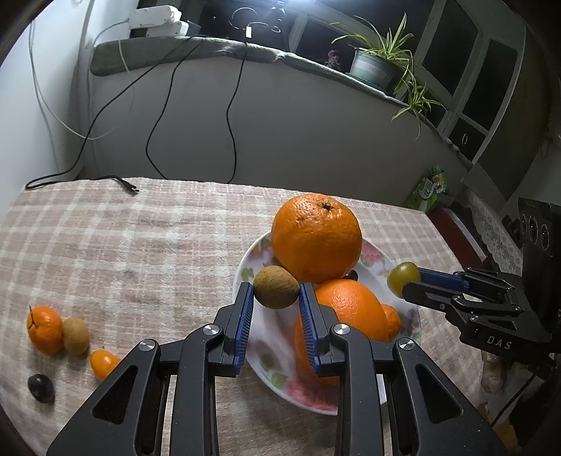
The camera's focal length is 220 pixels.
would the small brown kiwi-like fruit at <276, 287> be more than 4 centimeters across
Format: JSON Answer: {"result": false}
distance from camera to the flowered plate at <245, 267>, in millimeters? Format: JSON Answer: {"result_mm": 159}
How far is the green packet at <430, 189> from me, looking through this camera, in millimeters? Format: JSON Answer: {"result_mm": 714}
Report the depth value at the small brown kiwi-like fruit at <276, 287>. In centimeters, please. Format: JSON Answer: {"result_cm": 11.6}
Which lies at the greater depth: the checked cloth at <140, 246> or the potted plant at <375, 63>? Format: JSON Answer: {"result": "potted plant"}
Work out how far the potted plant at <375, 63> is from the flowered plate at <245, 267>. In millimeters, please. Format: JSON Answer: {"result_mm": 653}
